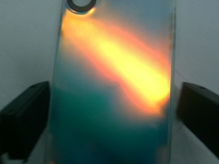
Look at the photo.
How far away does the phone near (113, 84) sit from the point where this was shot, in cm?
8.9 cm
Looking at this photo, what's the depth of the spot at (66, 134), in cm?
8.5 cm
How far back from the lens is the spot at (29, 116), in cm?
6.4 cm
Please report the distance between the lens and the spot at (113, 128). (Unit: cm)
8.6 cm
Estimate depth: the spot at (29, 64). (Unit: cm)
10.1 cm
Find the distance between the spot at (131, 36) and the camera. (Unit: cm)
10.2 cm
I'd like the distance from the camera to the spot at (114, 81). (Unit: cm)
8.9 cm
